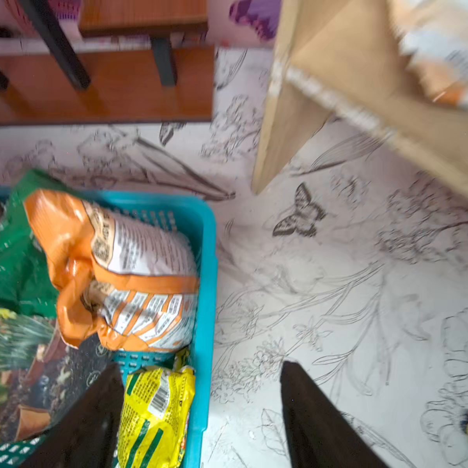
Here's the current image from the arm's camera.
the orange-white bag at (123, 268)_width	5.0 in
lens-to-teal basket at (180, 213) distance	11.6 in
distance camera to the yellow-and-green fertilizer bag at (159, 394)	9.3 in
